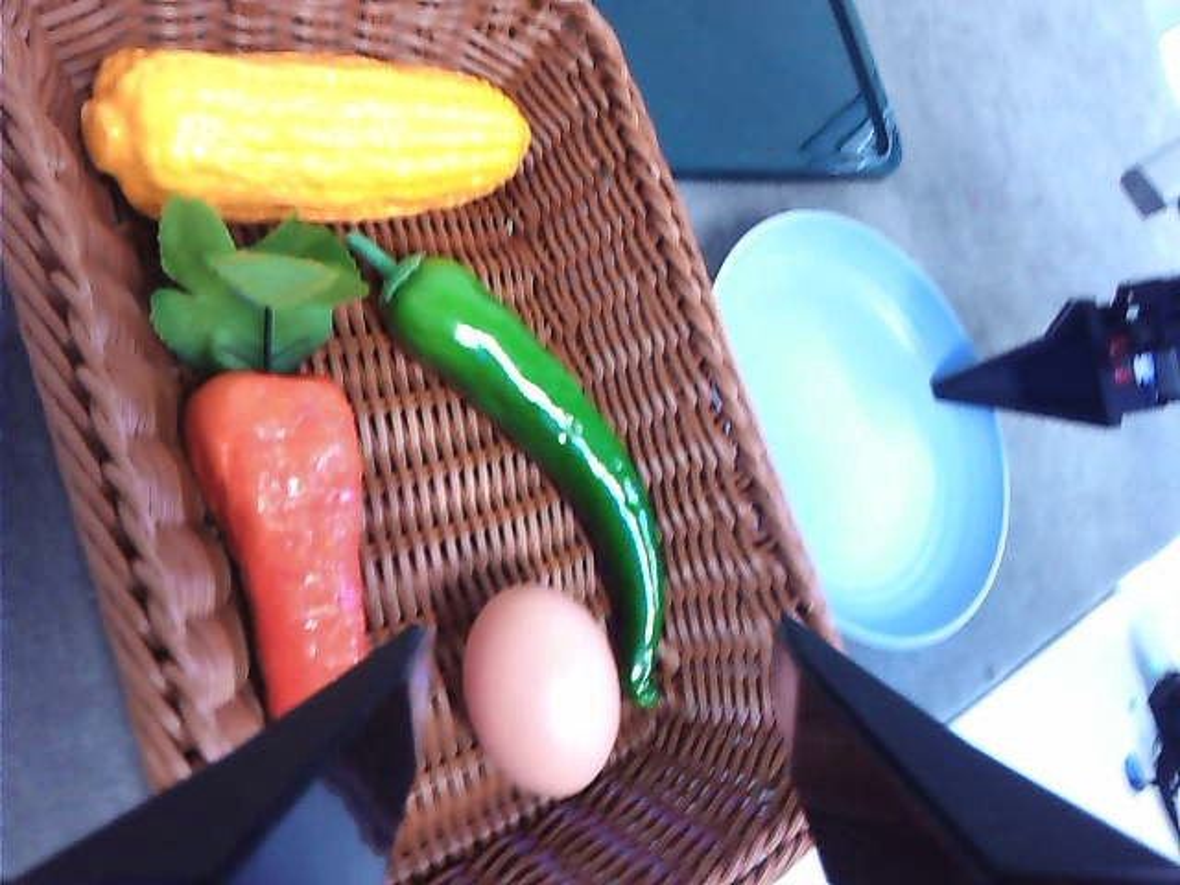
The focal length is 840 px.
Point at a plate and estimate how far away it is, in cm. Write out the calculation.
Position in the image: (841, 332)
Endpoints: (800, 210), (955, 629)
Size in pixels = √((955 - 800)² + (629 - 210)²) = 447 px
Actual size ≈ 20.7 cm
Depth = focal length · actual size / size in pixels = 840 · 20.7 / 447 = 38.9 cm
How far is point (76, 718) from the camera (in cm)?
21.1
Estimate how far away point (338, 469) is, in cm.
21.9
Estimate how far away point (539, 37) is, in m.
0.293
